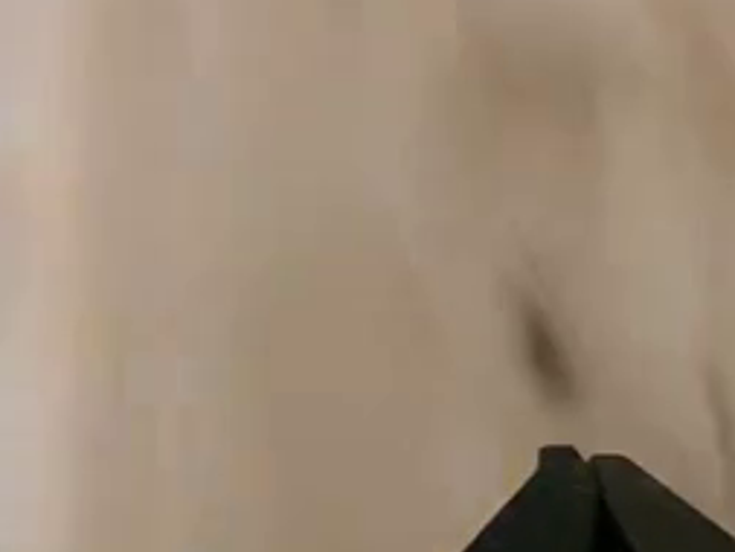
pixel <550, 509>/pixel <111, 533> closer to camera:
pixel <550, 509>
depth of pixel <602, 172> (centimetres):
17
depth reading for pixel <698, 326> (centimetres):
15
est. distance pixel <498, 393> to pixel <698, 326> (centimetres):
4
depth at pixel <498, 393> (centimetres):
16
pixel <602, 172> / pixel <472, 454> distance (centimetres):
6
